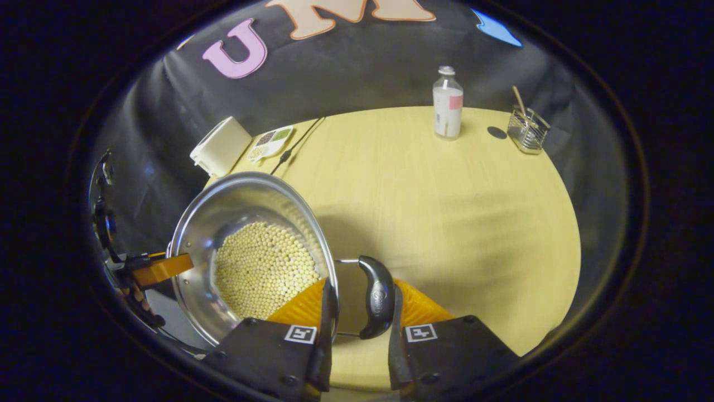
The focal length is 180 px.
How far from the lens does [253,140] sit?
0.590 metres

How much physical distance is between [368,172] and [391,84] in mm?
315

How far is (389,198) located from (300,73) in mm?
477

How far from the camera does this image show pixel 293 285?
185mm

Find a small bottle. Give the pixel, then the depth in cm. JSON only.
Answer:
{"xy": [448, 103], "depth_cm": 26.0}

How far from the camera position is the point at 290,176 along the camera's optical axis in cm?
41.4

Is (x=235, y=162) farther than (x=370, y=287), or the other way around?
(x=235, y=162)

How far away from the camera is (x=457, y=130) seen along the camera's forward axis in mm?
318

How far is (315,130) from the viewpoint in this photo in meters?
0.500

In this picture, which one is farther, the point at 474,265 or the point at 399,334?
the point at 474,265

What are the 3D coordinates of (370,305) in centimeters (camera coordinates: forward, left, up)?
(10.8, -0.9, -7.9)

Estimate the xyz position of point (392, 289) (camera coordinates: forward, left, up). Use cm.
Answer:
(11.3, -2.5, -6.8)

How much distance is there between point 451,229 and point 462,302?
12.9cm

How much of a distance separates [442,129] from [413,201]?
0.204 m

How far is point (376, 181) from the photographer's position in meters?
0.337

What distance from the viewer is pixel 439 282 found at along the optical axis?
0.213 metres

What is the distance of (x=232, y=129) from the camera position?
483 millimetres

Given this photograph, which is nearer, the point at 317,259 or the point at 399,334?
the point at 399,334

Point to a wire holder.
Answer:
[527, 131]

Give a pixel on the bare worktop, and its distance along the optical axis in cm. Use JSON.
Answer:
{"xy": [435, 190], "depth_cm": 29.3}
